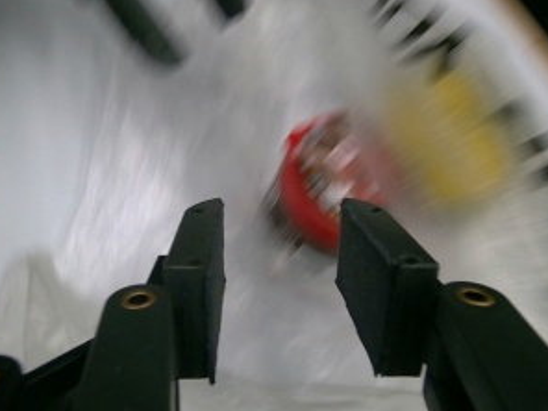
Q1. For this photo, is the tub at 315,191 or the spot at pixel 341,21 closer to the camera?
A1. tub at 315,191

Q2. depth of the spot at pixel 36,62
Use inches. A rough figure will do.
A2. 10

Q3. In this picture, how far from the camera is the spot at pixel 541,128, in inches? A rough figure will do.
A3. 15

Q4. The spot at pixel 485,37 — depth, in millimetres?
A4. 420

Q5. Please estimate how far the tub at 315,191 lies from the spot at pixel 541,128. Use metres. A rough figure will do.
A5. 0.30

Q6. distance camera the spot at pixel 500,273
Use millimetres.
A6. 281

